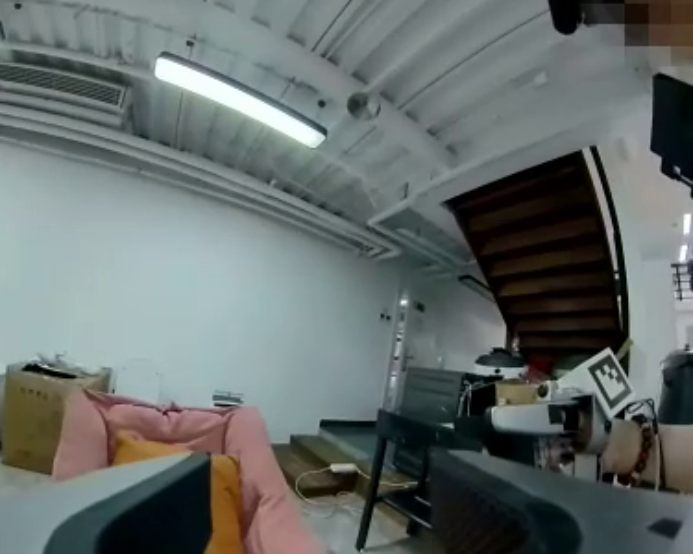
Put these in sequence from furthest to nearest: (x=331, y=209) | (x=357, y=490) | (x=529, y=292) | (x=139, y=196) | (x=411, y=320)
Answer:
(x=411, y=320), (x=331, y=209), (x=529, y=292), (x=139, y=196), (x=357, y=490)

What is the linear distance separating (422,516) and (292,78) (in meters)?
2.800

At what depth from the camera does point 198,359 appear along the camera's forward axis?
2.304 meters

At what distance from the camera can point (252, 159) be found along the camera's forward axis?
2.650 m

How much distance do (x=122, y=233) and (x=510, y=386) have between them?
10.512 feet

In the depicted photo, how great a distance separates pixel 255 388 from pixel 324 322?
1.097 meters

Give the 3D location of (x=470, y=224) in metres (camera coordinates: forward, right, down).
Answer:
(2.753, 1.249, -0.551)

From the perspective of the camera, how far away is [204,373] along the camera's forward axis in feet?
7.547

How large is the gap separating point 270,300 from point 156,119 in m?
2.091

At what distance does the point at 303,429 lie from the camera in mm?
2765

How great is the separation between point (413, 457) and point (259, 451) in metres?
1.470

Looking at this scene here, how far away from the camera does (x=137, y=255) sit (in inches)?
85.48

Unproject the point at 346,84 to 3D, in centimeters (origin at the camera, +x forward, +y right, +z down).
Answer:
(170.6, 1.9, -128.2)

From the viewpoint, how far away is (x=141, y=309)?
2.101 meters

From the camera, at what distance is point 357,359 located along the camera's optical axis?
133.72 inches

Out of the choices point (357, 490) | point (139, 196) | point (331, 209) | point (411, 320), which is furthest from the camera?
point (411, 320)

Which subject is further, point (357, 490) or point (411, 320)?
point (411, 320)

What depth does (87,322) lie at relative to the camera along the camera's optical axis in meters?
1.794

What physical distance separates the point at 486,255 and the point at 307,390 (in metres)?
2.419

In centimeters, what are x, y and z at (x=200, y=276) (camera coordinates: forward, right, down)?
(248.9, -140.1, -3.8)

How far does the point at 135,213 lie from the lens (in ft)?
7.302

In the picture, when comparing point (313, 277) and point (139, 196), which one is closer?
point (139, 196)
